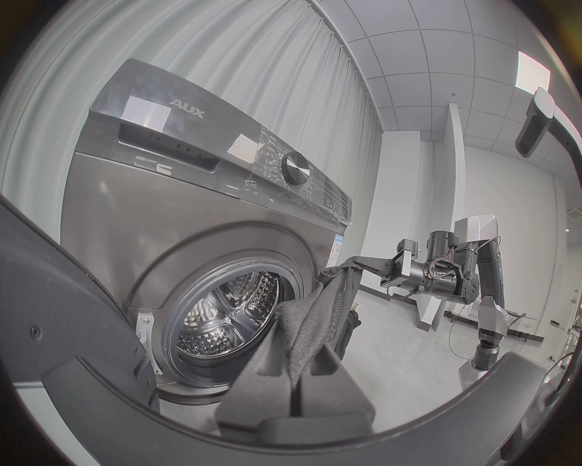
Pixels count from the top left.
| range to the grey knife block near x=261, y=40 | grey knife block not visible |
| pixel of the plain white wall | x=398, y=200 |
